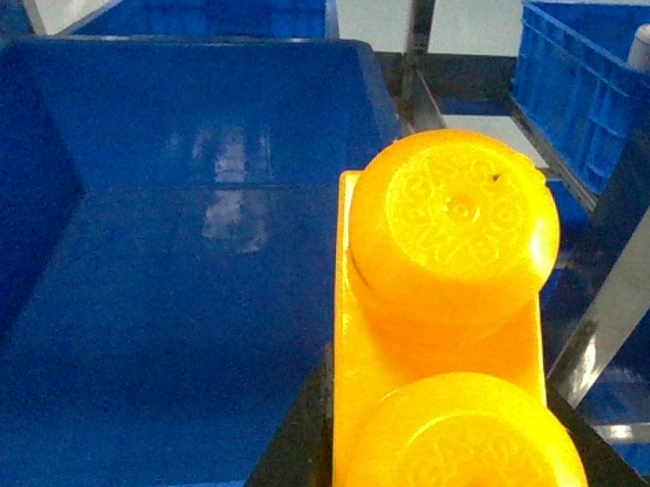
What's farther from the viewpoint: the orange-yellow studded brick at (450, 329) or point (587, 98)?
point (587, 98)

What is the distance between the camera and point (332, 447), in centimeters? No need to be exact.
7 cm

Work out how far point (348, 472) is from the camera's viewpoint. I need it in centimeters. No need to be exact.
6 cm

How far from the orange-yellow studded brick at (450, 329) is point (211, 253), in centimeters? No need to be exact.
52 cm

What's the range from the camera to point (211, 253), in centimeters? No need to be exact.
57 cm

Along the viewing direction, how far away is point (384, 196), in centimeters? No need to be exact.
6 cm

